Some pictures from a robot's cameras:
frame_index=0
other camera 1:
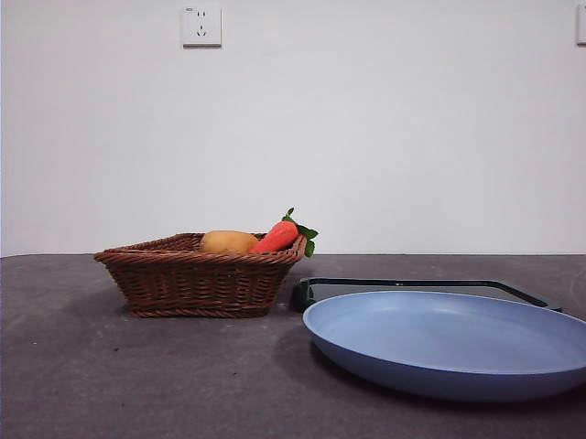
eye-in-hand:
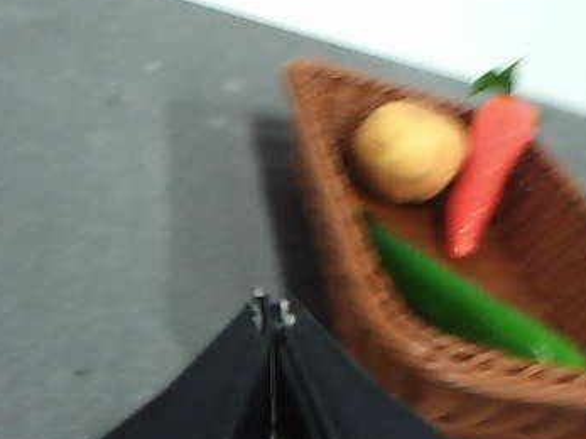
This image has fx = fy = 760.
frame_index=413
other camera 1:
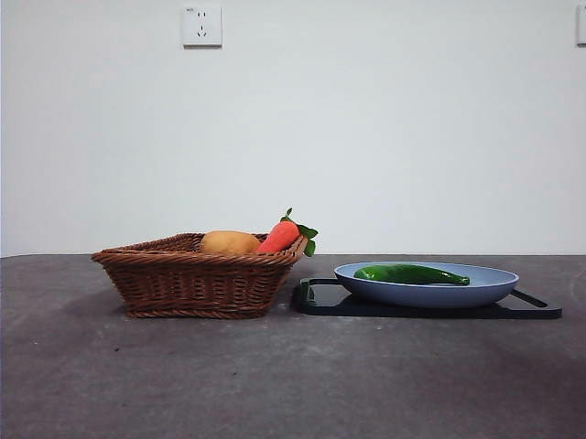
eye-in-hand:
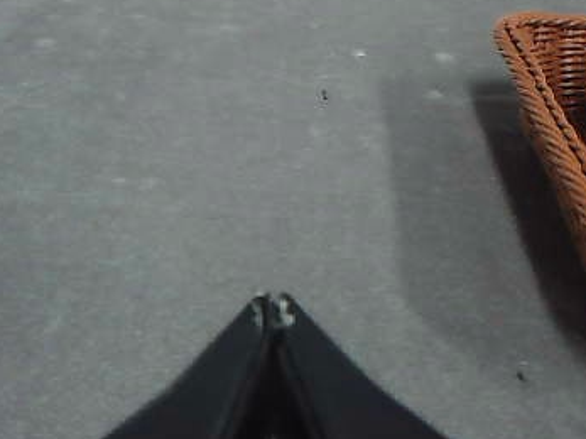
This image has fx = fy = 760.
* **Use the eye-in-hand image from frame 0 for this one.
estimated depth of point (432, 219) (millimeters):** 494
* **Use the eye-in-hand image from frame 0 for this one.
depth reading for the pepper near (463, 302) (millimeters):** 374
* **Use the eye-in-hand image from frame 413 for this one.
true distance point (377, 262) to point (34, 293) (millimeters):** 154
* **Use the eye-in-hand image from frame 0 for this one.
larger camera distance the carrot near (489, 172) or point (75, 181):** carrot near (489, 172)
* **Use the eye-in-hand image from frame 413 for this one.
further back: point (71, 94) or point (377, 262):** point (71, 94)
